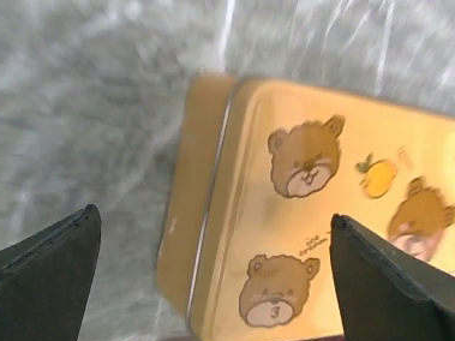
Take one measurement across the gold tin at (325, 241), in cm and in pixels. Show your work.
Physical size ≈ 11.4 cm
Endpoints: (308, 339), (353, 94)
Size in the image = √((353 - 308)² + (339 - 94)²) = 249 px
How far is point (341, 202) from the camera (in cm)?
21.0
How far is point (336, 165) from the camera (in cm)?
20.3
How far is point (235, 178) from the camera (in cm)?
18.0
